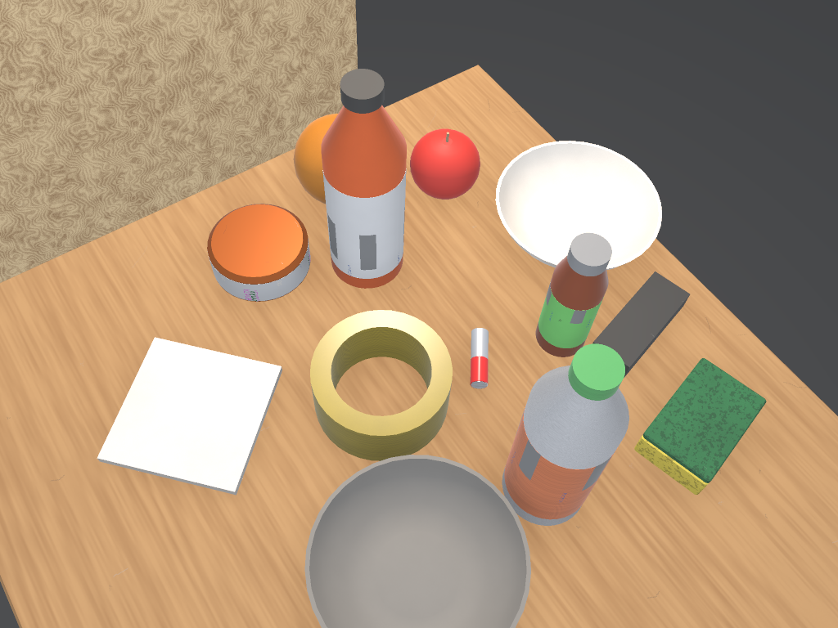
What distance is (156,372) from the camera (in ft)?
2.16

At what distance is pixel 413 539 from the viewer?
0.60 m

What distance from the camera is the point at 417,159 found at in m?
0.74

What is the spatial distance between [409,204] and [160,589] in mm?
392

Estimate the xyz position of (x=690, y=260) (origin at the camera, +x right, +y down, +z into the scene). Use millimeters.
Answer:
(523, -103, 1586)

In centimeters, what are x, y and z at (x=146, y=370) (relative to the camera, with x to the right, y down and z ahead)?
(-21.8, 4.5, 65.8)

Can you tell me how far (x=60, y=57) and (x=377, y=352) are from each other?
0.51 meters

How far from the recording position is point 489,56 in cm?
187.4

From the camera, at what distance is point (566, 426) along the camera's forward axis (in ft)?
1.60

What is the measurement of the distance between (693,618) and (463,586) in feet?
0.54

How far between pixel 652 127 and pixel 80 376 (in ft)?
4.68

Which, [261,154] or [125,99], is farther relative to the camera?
[261,154]

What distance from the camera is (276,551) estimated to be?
0.59 metres

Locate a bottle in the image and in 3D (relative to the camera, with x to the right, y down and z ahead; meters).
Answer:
(364, 184), at (-0.040, -0.095, 0.600)

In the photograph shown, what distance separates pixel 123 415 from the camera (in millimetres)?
637

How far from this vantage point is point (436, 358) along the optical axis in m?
0.63

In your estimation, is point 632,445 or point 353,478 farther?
point 632,445

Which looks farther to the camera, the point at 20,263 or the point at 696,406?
the point at 20,263
